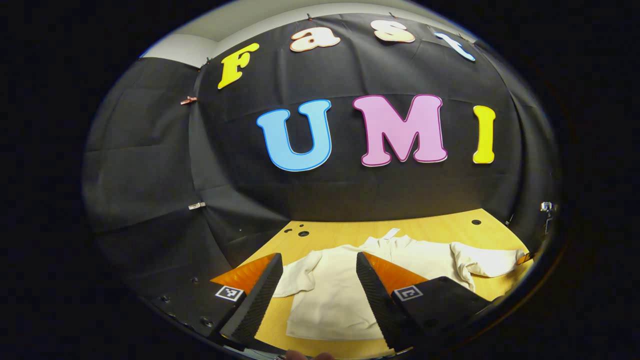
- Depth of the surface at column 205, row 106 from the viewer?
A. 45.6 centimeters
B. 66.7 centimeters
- B
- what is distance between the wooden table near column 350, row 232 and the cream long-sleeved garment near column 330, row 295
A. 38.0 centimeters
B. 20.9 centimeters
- A
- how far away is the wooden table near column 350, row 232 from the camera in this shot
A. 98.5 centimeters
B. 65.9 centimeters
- B
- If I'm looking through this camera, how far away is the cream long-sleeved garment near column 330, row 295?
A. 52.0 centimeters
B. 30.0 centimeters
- B
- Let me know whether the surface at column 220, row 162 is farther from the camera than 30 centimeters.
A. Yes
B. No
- A
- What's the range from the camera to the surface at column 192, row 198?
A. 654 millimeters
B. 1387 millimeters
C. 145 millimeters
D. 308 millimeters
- A
